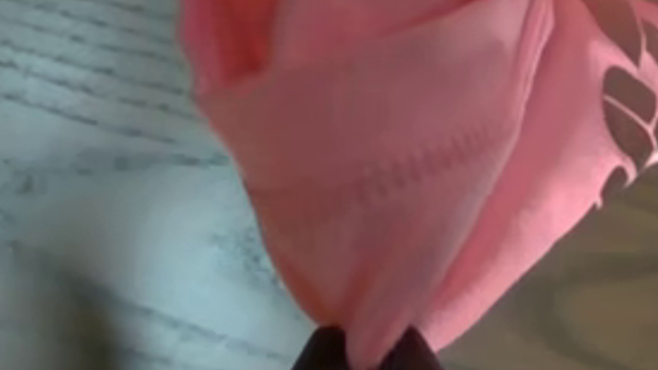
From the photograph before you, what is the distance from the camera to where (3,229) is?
0.823ft

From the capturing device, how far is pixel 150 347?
11.16 inches

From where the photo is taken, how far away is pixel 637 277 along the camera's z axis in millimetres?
307

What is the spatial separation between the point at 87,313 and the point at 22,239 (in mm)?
35

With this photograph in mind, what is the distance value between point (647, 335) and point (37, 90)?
0.252 m

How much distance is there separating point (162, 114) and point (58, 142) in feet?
0.104

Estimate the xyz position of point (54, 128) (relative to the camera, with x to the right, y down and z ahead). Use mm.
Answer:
(-82, -17, 236)

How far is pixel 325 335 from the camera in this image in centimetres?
9.1

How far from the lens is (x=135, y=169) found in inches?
9.75

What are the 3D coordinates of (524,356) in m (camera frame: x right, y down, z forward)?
(0.078, 0.068, 0.317)

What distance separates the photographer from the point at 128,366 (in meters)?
0.286

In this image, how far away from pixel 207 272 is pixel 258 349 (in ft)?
0.129

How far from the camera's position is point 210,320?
0.924ft

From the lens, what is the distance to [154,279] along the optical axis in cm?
27.0

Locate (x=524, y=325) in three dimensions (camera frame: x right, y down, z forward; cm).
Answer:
(7.7, 5.4, 30.9)

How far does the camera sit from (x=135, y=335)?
280 millimetres
